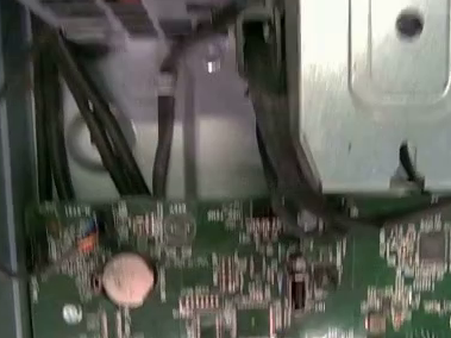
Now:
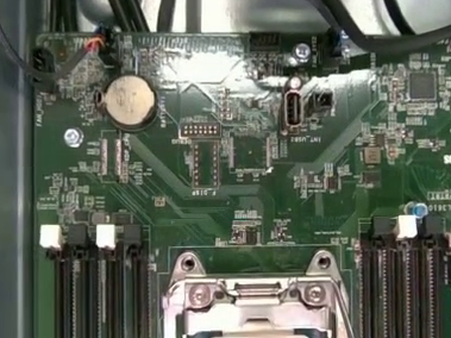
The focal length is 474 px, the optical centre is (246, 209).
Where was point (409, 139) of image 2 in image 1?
[416, 305]
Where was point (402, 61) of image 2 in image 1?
[413, 222]
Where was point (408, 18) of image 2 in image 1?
[422, 162]
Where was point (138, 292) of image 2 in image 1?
out of view
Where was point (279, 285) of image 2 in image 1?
out of view
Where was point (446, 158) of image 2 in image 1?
out of view
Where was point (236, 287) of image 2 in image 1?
out of view
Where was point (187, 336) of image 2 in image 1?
out of view
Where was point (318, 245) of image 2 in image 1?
out of view
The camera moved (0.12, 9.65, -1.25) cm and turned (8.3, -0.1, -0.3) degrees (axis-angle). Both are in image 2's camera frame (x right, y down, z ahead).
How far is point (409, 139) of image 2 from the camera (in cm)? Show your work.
Match in image 1: (416, 305)
Lens distortion: small
Without the rotation = (416, 305) rotated by (-8.3, 0.1, 0.3) degrees = (423, 380)
Parallax in y = 380 - 139 = 241 px
Pixels from centre = 380 - 209 = 171 px
Depth = (focal length × move down - pixels from centre × move ahead) / parallax = (474 × 9.65 - 171 × (-1.25)) / 241 = (4574.1 - (-213.75)) / 241 = 4787.85 / 241 = 19.9 cm
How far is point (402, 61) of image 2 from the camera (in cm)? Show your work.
Match in image 1: (413, 222)
Lens distortion: small
Without the rotation = (413, 222) rotated by (-8.3, 0.1, 0.3) degrees = (416, 292)
Parallax in y = 292 - 61 = 231 px
Pixels from centre = 292 - 209 = 83 px
Depth = (focal length × move down - pixels from centre × move ahead) / parallax = (474 × 9.65 - 83 × (-1.25)) / 231 = (4574.1 - (-103.75)) / 231 = 4677.85 / 231 = 20.3 cm
